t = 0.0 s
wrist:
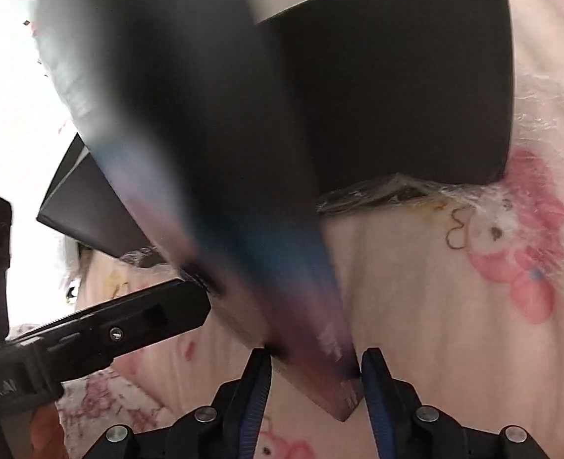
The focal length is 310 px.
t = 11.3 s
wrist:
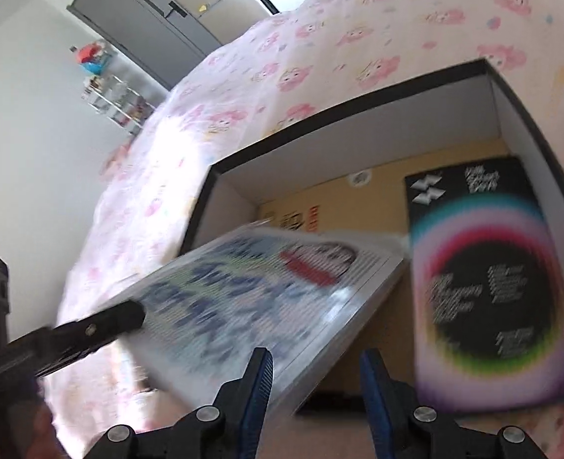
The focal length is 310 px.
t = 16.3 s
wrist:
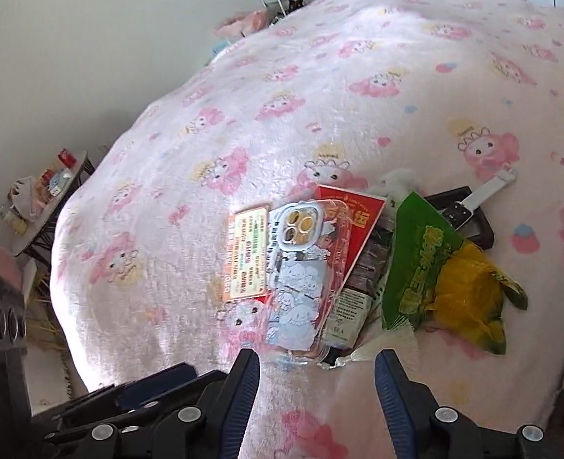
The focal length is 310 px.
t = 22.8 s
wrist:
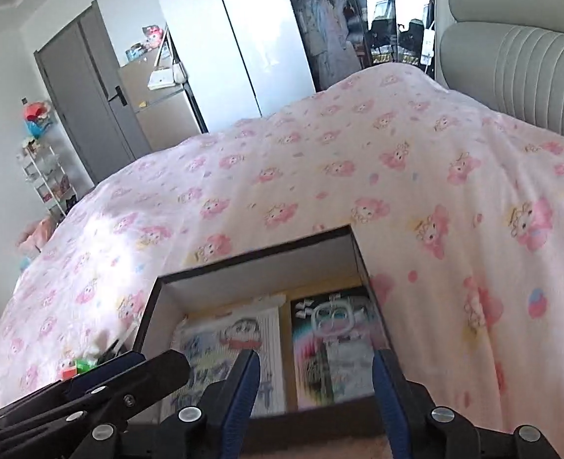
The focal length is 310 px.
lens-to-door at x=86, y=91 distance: 207 cm.
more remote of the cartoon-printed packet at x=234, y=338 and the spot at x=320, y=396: The cartoon-printed packet at x=234, y=338.
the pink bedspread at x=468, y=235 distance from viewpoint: 37 cm.
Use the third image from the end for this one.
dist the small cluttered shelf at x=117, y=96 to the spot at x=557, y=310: 274 cm.
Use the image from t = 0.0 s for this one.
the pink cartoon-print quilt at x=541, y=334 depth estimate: 9 cm.
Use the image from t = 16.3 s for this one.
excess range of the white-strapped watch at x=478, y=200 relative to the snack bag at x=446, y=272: 4 cm.
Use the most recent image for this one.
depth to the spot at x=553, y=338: 21 cm.
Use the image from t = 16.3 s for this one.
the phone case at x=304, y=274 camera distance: 27 cm.
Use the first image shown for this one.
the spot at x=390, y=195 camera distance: 16 cm.
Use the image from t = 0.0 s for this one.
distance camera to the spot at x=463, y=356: 11 cm.
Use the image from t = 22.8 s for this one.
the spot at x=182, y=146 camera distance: 119 cm.
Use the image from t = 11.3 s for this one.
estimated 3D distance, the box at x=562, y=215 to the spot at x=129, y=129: 267 cm.
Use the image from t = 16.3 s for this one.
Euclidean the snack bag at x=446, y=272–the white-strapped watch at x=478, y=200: 9 cm.
